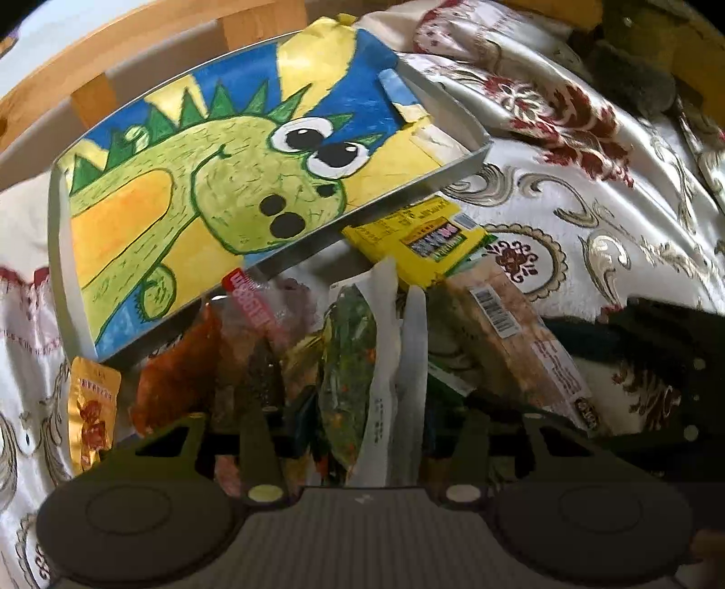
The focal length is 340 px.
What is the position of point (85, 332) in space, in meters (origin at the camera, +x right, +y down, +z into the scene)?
(-0.212, 0.013, 0.189)

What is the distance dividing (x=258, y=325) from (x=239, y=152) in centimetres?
17.2

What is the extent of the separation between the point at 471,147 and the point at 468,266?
125 millimetres

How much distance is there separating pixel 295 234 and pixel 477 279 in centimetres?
12.7

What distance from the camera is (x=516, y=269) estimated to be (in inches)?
7.98

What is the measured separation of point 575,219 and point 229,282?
235 mm

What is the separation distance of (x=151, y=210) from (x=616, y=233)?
374 millimetres

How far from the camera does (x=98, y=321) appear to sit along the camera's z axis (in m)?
0.198

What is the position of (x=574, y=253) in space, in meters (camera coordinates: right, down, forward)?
(0.138, -0.040, 0.188)

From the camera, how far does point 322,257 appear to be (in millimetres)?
219

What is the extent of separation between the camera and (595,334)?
5.61 inches

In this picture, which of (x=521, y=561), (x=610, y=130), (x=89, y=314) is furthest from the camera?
(x=610, y=130)

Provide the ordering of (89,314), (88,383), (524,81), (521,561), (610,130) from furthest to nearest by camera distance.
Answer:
(524,81), (610,130), (89,314), (88,383), (521,561)

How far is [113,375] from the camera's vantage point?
0.486ft

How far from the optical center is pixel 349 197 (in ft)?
0.772

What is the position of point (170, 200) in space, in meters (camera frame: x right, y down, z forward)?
(-0.160, -0.094, 0.230)

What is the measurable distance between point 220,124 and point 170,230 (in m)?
0.119

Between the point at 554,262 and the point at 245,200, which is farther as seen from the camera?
the point at 245,200

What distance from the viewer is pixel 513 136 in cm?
25.9

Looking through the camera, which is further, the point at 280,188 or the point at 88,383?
the point at 280,188

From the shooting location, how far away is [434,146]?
0.251 metres

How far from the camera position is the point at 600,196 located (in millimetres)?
225

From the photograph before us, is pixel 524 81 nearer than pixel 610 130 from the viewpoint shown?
No
